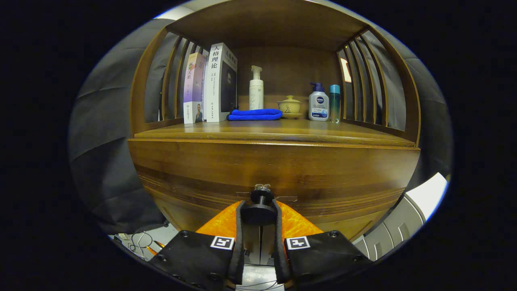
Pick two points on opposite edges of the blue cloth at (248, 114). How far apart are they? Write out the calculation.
Real size ~ 13.5 cm
Endpoints: (228, 115), (281, 114)
Size in the image = sqrt((281 - 228)**2 + (115 - 114)**2) = 53 px
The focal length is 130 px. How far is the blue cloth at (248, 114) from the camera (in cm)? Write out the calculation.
Depth = focal length * real size / size in the image = 130 * 13.5 / 53 = 33.1 cm
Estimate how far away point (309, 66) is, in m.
0.380
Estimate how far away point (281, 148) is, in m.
0.139
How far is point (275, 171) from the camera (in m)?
0.142
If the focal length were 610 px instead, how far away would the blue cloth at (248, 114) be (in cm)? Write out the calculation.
Depth = focal length * real size / size in the image = 610 * 13.5 / 53 = 155.4 cm
